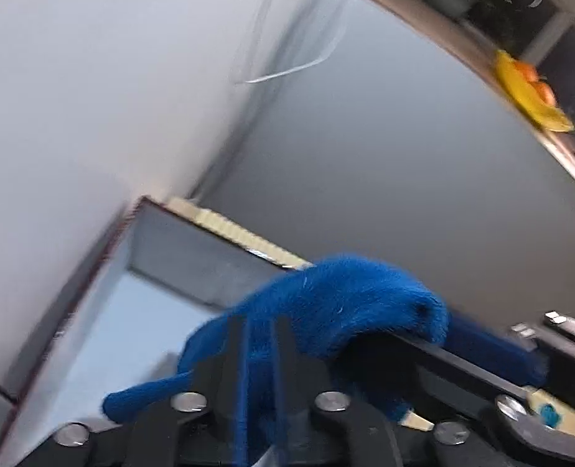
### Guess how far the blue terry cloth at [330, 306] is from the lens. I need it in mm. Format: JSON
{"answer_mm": 114}

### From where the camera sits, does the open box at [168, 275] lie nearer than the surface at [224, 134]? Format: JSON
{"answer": true}

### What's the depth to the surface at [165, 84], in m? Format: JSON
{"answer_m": 0.216}

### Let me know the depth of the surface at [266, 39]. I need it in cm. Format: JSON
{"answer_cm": 43.6}

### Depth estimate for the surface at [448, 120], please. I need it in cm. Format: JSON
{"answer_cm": 59.2}

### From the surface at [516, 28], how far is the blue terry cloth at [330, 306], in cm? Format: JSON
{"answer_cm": 135.7}

